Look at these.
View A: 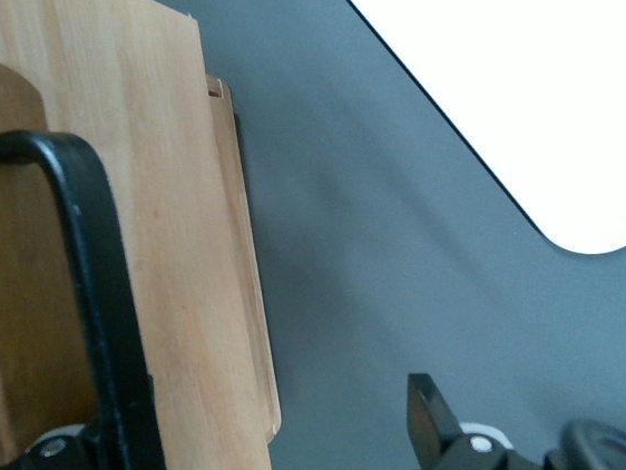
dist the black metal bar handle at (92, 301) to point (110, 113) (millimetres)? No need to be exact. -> Approximately 92 millimetres.
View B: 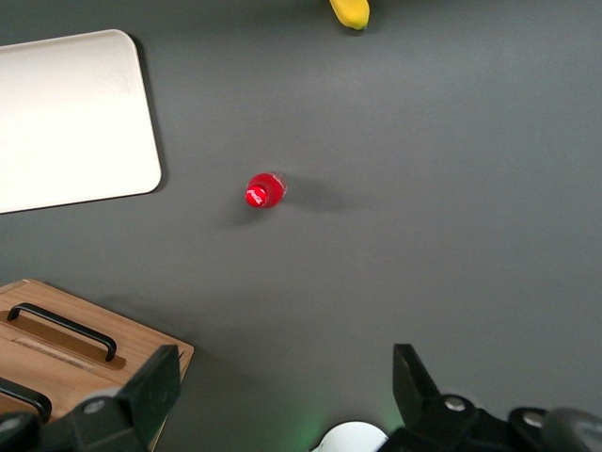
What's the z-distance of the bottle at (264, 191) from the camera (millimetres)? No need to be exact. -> Approximately 470 millimetres.
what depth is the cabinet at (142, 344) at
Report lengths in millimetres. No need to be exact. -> Approximately 644 millimetres.
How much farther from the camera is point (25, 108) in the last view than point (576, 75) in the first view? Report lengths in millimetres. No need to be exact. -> 335 millimetres.
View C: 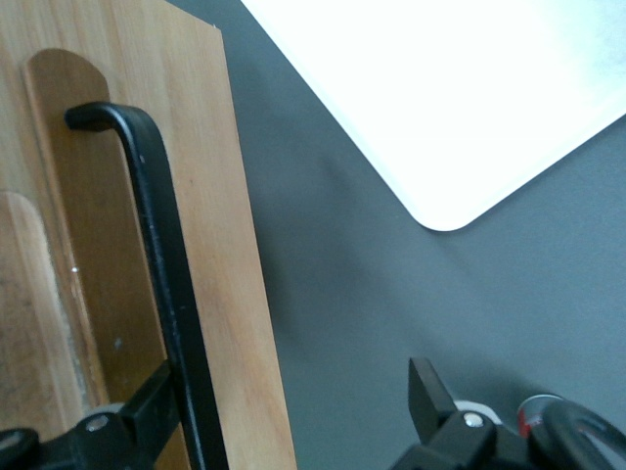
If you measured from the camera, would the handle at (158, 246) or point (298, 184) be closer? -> The handle at (158, 246).
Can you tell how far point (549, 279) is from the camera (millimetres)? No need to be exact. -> Approximately 320 millimetres.
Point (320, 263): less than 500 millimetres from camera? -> Yes.
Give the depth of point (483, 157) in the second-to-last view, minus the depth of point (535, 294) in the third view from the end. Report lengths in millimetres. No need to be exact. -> 309 millimetres.
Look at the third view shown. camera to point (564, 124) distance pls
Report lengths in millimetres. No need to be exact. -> Approximately 295 millimetres.
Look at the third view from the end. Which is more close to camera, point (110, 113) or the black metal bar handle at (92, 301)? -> The black metal bar handle at (92, 301).
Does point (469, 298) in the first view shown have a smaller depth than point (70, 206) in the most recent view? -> No.
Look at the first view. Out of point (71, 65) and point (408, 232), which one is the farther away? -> Point (408, 232).
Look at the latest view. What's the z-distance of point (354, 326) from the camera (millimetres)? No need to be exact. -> Approximately 403 millimetres.
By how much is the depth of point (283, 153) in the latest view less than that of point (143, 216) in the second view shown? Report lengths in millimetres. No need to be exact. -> 251 millimetres.
